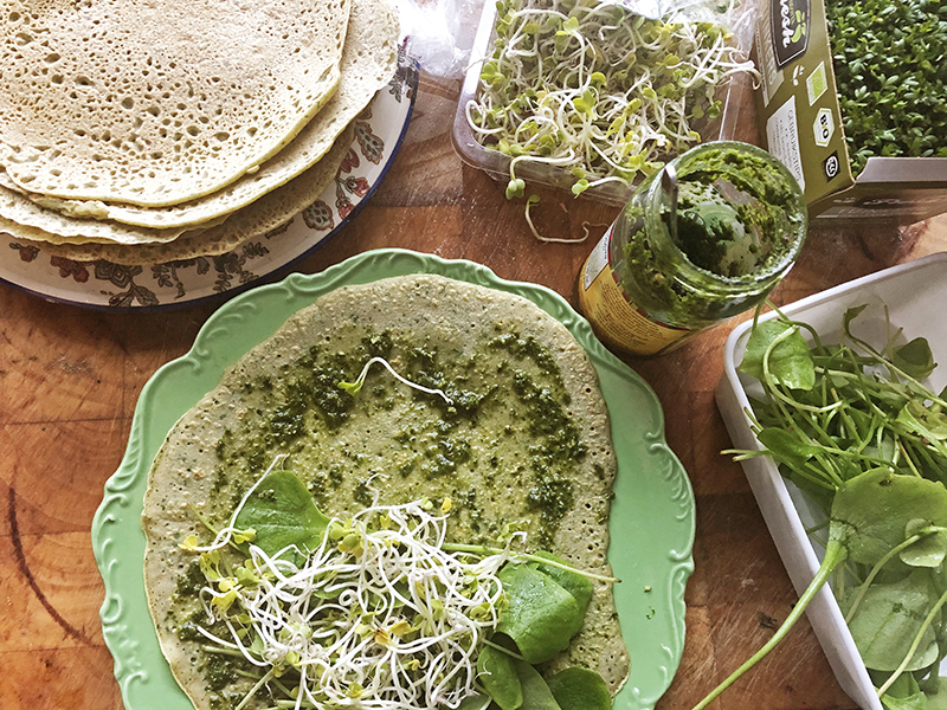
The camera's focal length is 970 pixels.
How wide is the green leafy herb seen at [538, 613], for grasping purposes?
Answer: 4.0 cm
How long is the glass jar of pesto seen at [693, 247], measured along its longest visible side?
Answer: 9.8 cm
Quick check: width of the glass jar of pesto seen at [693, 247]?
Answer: 6.4 cm
